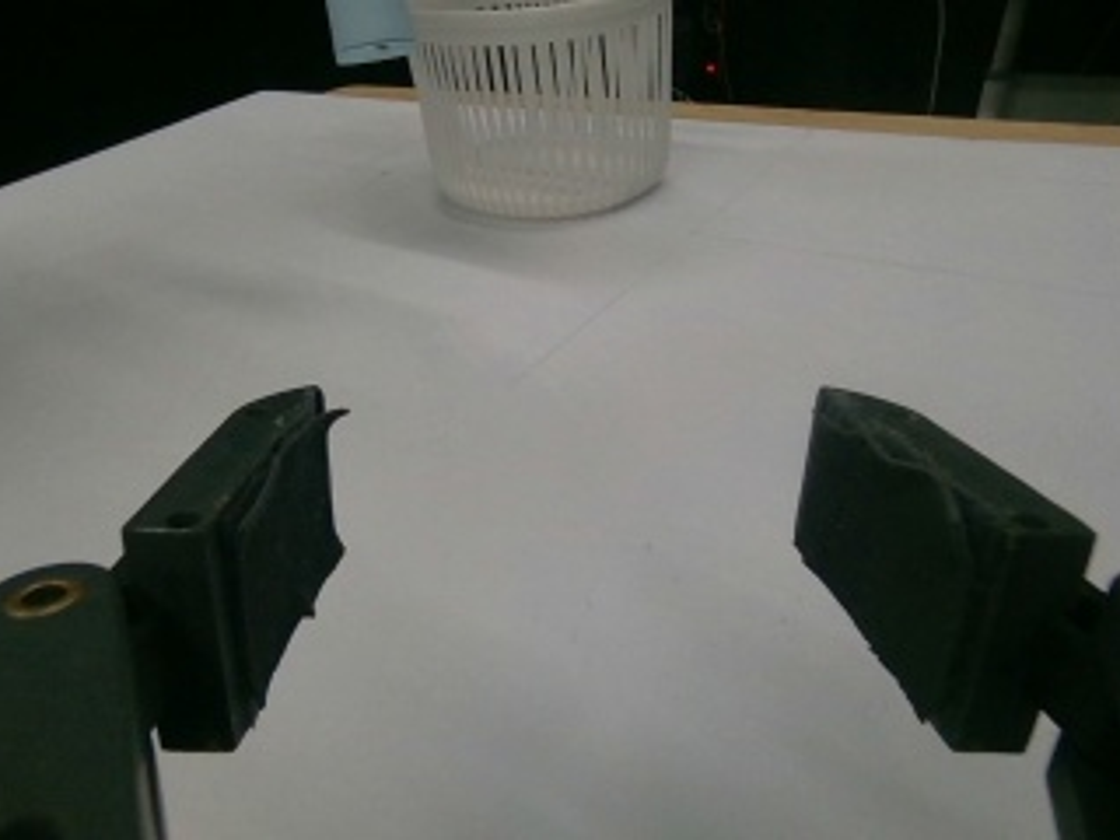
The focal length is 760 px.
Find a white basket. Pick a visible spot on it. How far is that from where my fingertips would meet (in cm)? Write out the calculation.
Where the fingertips would meet: at (566, 464), depth ≈ 11.2 cm
White basket: at (540, 71), depth ≈ 31.8 cm
Forward = object depth − fingertip depth = 31.8 − 11.2 = 20.6 cm
Right of the fingertips ≈ 0.6 cm
Down from the fingertips ≈ -15.2 cm
Straight-line distance = √(forward² + right² + down²) = √(20.6² + 0.6² + (-15.2)²) = 25.6 cm
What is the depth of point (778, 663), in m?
0.162
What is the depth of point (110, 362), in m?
0.311
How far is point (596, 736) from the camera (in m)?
0.154
